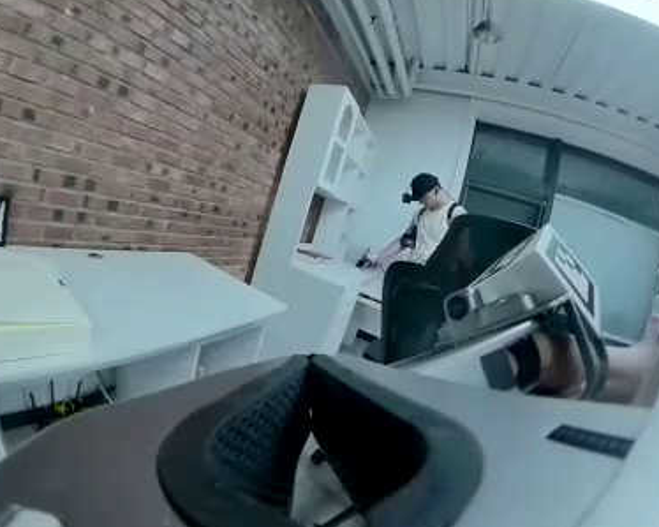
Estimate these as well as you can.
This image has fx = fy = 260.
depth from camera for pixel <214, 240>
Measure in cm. 136.9 cm from the camera.
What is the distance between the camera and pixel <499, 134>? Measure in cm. It's 249.4 cm away.
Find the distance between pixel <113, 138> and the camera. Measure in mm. Pixel <113, 138> sits about 700 mm away.
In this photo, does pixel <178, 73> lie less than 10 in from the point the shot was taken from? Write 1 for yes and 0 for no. 0
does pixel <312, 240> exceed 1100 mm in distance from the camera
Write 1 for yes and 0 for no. 1
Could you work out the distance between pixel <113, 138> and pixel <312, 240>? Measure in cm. 166.6 cm
